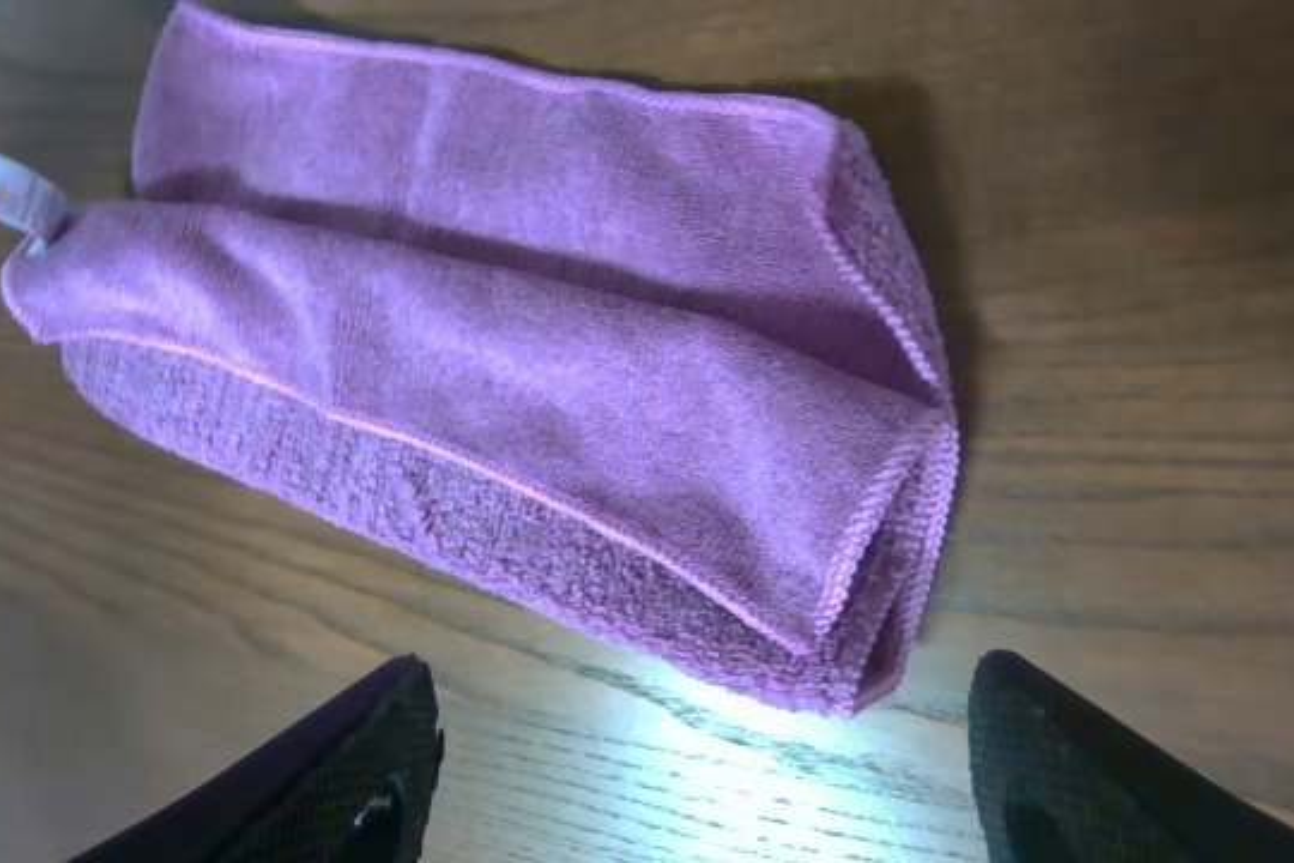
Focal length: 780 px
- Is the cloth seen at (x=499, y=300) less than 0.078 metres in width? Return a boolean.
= False
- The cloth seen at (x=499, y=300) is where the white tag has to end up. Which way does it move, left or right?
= right
